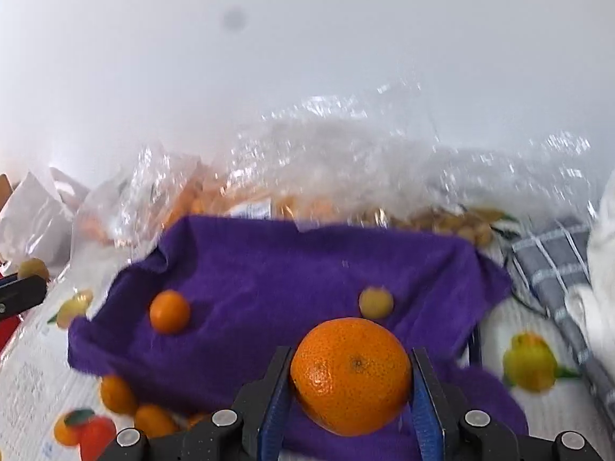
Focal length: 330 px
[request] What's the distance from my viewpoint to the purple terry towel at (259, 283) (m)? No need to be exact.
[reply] 0.31 m.
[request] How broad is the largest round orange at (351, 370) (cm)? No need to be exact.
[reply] 4 cm.
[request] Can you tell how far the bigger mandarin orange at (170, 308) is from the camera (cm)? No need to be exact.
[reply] 26 cm.
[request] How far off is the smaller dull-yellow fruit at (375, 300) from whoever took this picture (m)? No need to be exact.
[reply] 0.26 m.
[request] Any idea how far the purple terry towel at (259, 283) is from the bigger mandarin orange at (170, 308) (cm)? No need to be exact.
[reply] 9 cm.
